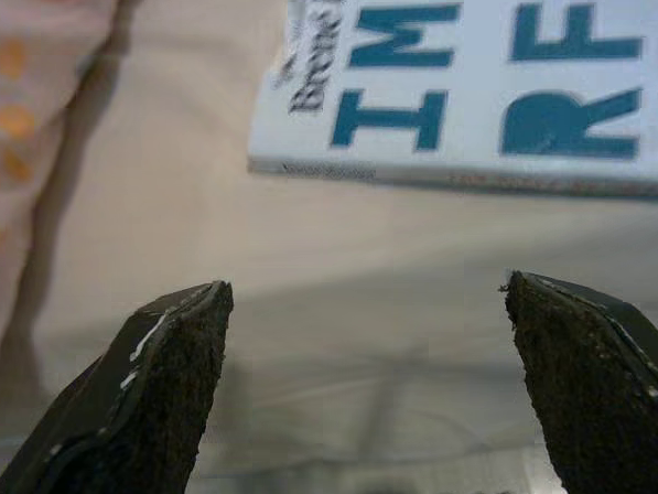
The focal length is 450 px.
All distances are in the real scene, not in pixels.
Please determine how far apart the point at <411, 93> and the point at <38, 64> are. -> 14.2 cm
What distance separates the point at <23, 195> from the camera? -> 16.8 cm
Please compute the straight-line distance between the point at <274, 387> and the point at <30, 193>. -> 12.5 cm
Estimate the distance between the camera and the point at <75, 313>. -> 17.1 cm
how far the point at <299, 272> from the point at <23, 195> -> 10.9 cm
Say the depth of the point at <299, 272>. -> 15.7 cm
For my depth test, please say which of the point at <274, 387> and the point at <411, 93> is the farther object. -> the point at <274, 387>
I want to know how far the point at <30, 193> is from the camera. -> 17.5 cm
